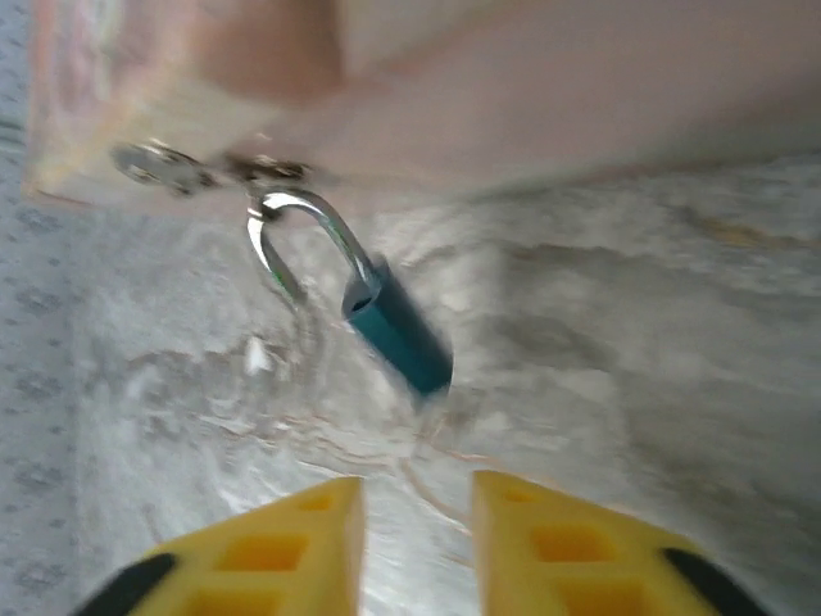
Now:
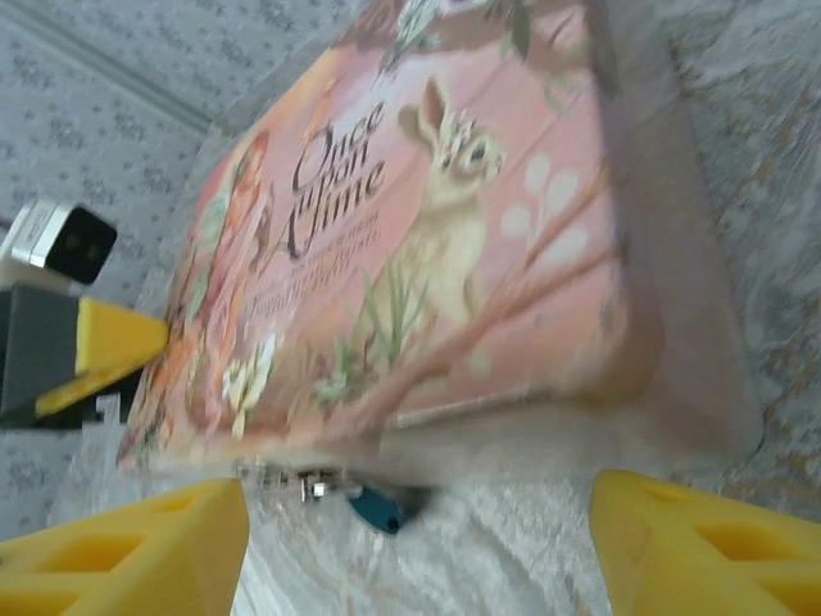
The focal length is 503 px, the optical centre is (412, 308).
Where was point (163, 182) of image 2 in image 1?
[46, 221]
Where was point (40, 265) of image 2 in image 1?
out of view
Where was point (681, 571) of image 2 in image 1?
on the gripper
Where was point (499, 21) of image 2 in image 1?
out of view
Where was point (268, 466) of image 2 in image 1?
moved
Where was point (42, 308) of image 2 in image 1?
out of view
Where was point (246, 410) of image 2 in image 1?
moved
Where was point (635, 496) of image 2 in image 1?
on the gripper
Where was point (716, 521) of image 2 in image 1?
on the gripper
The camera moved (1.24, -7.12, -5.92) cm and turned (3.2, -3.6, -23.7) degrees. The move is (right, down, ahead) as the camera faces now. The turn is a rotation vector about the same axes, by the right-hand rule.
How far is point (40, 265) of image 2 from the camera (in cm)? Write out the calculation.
Match in image 1: out of view, so can't triangulate
Estimated depth ≈ 27.5 cm
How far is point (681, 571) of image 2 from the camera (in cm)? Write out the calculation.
Match in image 1: it moves with the camera, so can't triangulate
Estimated depth ≈ 6.4 cm
